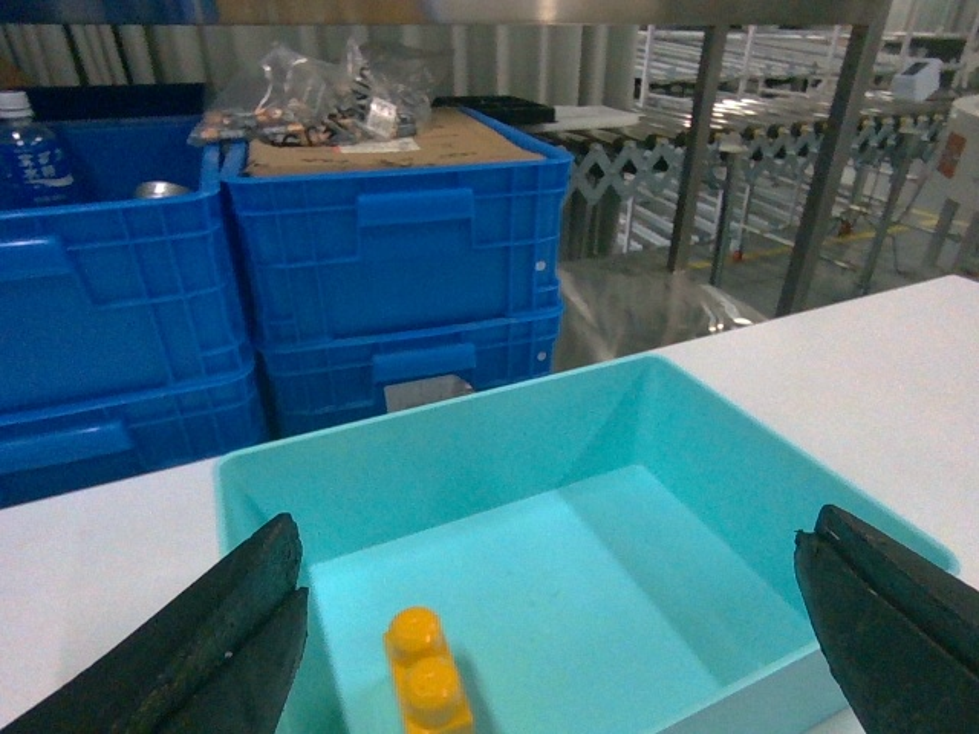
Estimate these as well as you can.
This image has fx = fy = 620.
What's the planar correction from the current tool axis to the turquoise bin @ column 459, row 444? Shift 3.7 centimeters left and 18.0 centimeters down.
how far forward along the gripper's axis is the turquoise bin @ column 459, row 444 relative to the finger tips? Close to 26.7 centimeters.
